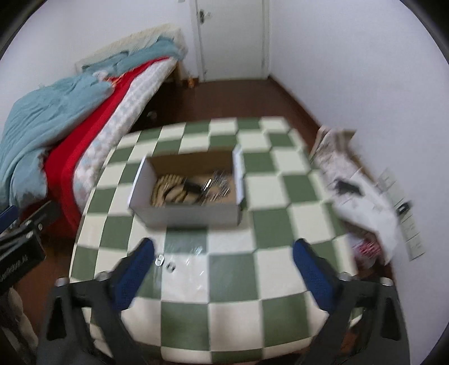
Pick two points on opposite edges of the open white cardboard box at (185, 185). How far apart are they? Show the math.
True size ~ 13.6 cm
Edge pixels: (185, 153), (186, 227)
Apparent size = sqrt((186 - 185)**2 + (227 - 153)**2) = 74 px
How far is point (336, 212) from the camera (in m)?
0.29
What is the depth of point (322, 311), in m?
0.19
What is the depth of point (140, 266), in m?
0.08
